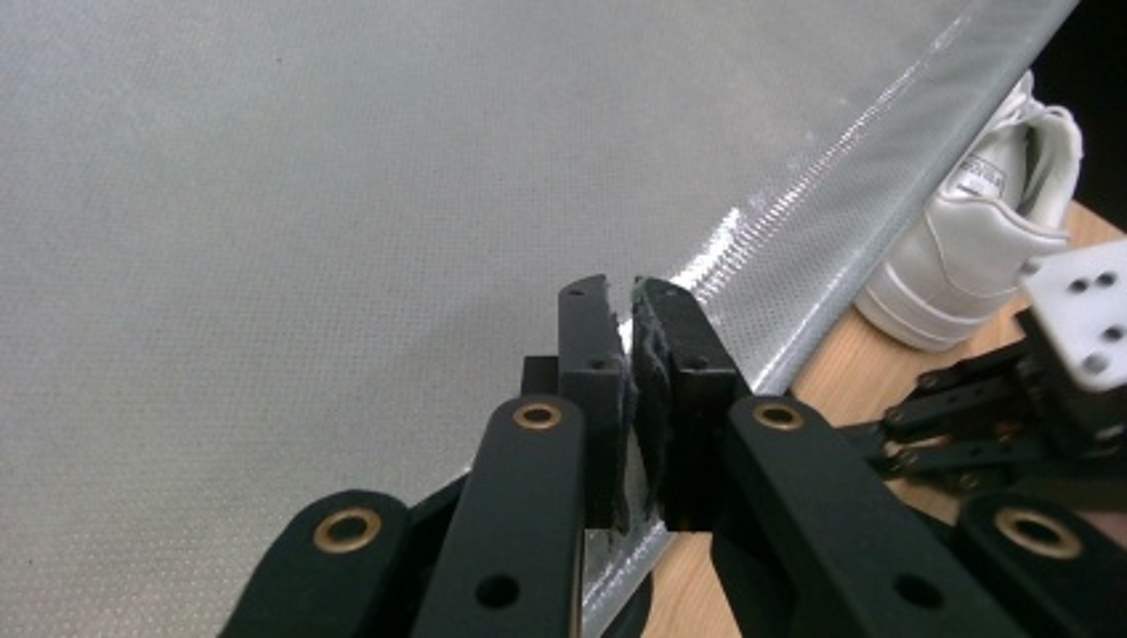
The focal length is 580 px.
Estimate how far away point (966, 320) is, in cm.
33.0
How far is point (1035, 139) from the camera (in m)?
0.363
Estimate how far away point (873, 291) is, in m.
0.351
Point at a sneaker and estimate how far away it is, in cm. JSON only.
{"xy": [942, 285], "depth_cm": 31.8}
